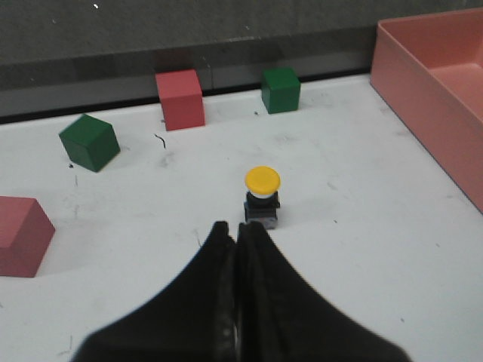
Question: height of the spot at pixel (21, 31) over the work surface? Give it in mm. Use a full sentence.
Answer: Measured up from the work surface, the spot at pixel (21, 31) is at 98 mm.

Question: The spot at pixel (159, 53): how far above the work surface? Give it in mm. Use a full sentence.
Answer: The spot at pixel (159, 53) is 87 mm above the work surface.

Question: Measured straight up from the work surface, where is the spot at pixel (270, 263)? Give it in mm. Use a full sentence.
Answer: The spot at pixel (270, 263) is 287 mm above the work surface.

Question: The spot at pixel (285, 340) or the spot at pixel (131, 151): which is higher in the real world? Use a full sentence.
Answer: The one that's higher is the spot at pixel (285, 340).

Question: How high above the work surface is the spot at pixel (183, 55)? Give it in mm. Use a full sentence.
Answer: The spot at pixel (183, 55) is 79 mm above the work surface.

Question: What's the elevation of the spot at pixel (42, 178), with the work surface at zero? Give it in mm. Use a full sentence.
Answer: Relative to the work surface, the height of the spot at pixel (42, 178) is 0 mm.

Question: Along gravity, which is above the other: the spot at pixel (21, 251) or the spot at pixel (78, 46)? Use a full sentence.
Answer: The one that's higher is the spot at pixel (78, 46).

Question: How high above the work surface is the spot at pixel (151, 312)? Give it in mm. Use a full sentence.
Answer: Relative to the work surface, the height of the spot at pixel (151, 312) is 304 mm.

